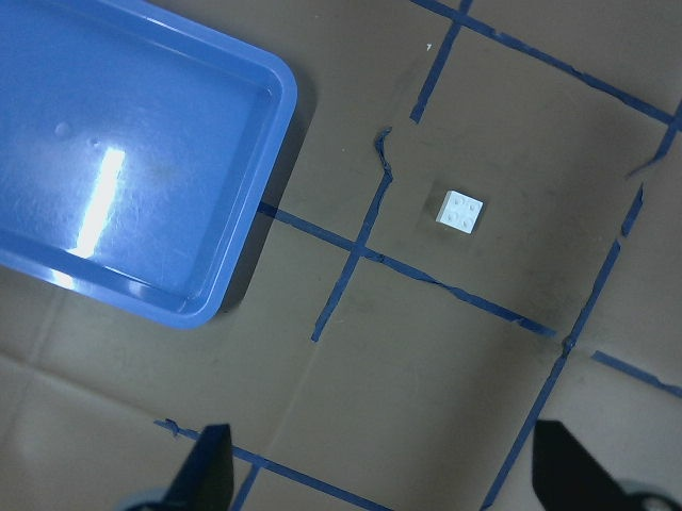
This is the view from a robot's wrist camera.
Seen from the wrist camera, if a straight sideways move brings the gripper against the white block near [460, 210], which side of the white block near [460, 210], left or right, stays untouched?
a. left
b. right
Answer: b
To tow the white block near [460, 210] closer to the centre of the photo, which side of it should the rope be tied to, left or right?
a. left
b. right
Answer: a
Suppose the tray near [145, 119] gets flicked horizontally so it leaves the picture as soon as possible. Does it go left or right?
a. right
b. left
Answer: b
